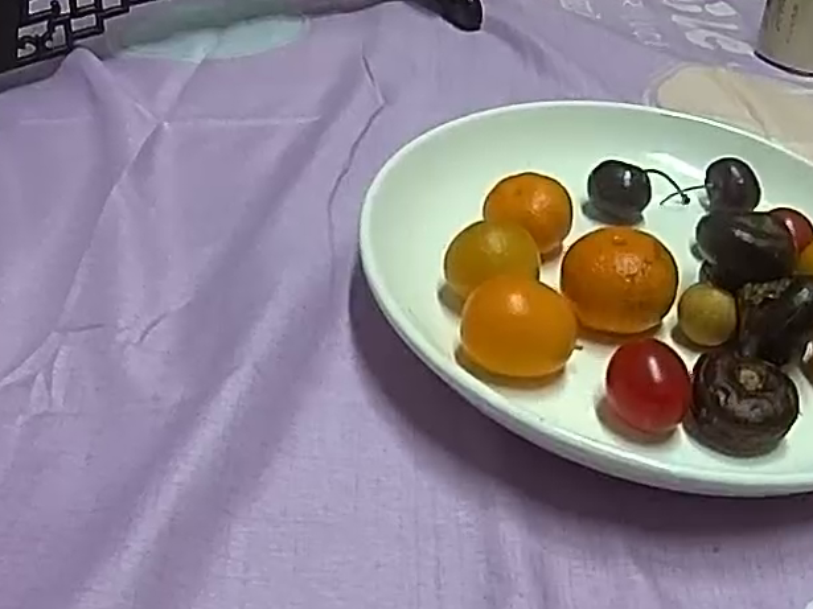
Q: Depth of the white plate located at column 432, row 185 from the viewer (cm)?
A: That's 35 cm.
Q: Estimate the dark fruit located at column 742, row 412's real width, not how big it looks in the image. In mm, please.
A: roughly 37 mm
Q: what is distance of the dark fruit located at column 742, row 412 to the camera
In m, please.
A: That's 0.27 m.
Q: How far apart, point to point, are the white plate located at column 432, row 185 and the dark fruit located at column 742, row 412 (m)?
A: My estimate is 0.17 m.
